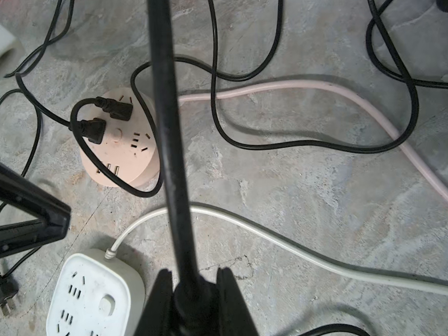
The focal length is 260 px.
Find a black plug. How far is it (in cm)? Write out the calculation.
Position in the image: (116, 108)
Endpoints: (94, 104), (131, 113)
Span in pixels = √((131 - 94)² + (113 - 104)²) = 38 px
Actual span ≈ 3.9 cm
Distance = focal length · actual span / span in pixels = 260 · 3.9 / 38 = 26.7 cm
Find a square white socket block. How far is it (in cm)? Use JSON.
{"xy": [96, 308], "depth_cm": 26.2}
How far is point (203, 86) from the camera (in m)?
0.299
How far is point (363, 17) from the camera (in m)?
0.251
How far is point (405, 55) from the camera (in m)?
0.232
